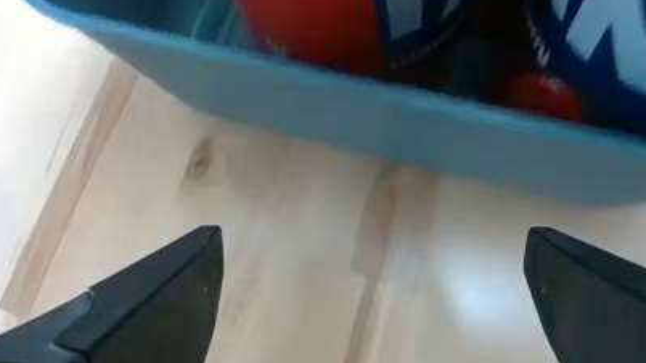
distance from camera to pixel x=478, y=225 - 17.3cm
sensor-to-pixel x=462, y=256 distance - 17.0cm
depth of pixel x=576, y=134 - 9.9cm
sensor-to-pixel x=12, y=183 distance - 18.7cm
range to pixel x=31, y=350 - 5.9cm
straight-line distance pixel x=462, y=256 to pixel x=126, y=153 - 12.2cm
